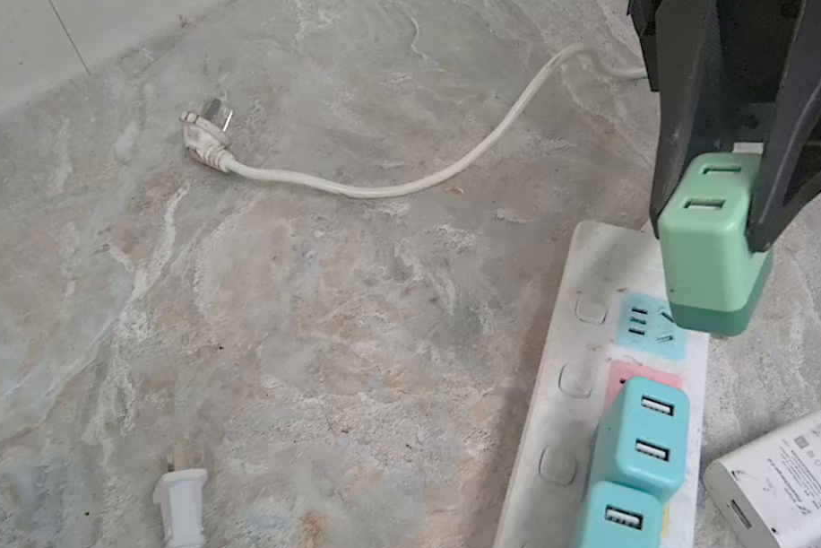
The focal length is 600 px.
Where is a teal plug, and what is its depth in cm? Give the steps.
Pixel: (644, 422)
Edges: (630, 486), (663, 384)
Apparent span = √((663 - 630)² + (486 - 384)²) = 107 px
Real span ≈ 4.0 cm
Depth = focal length · real span / apparent span = 600 · 4.0 / 107 = 22.4 cm
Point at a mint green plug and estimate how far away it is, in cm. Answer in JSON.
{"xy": [716, 277], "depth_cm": 18.8}
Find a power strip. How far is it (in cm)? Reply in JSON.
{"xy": [609, 333], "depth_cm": 30.1}
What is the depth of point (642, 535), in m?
0.205
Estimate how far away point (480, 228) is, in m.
0.373
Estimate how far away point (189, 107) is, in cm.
43.3
